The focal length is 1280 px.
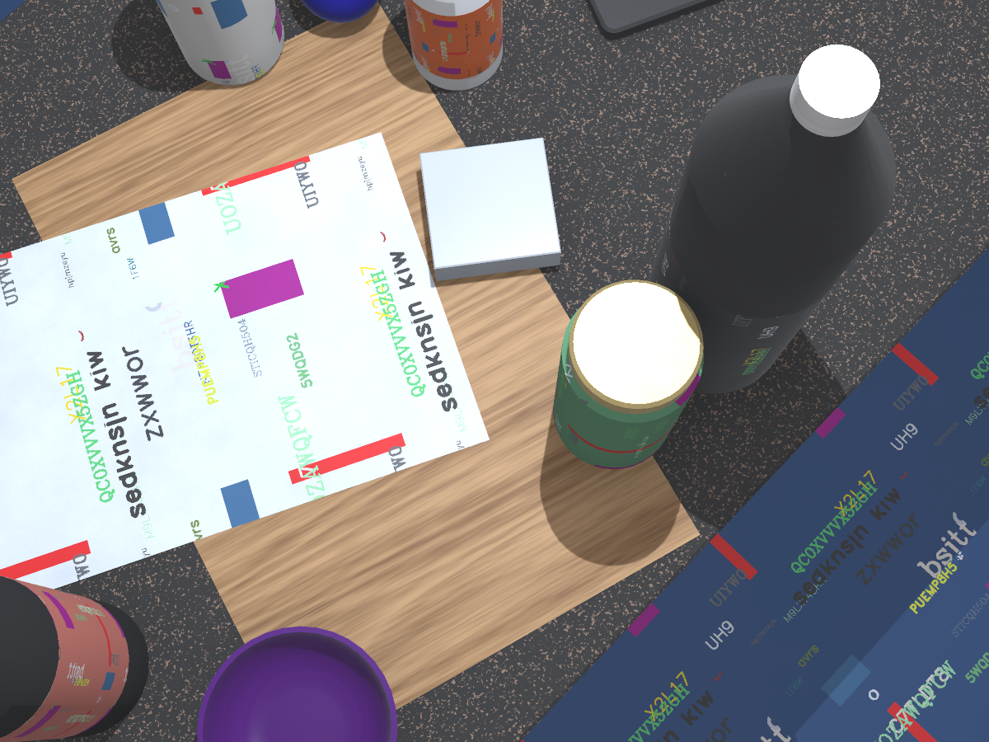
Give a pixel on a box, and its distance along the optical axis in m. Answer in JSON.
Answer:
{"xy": [489, 208], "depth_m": 0.768}

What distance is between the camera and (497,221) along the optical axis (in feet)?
2.513

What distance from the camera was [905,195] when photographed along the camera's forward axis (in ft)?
2.603

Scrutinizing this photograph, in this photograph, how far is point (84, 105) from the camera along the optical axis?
0.815 m

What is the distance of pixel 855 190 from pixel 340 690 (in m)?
0.398

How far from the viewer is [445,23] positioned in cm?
73.5

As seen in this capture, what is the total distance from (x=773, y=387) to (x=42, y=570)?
0.442 m

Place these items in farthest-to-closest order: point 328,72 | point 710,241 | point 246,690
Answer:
point 328,72
point 246,690
point 710,241

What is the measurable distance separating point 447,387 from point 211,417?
0.142 meters

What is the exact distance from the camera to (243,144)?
0.807 m

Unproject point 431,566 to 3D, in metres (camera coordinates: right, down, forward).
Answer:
(-0.036, 0.113, 0.738)

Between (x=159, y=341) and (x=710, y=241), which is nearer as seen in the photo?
(x=710, y=241)

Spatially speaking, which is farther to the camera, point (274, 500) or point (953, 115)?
point (953, 115)

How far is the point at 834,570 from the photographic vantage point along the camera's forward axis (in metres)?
1.532

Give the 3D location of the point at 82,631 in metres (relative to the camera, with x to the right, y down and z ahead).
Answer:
(-0.200, 0.127, 0.621)

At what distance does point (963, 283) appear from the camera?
162.2 cm

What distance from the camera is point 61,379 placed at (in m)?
0.769

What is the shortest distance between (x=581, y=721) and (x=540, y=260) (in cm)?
86.7
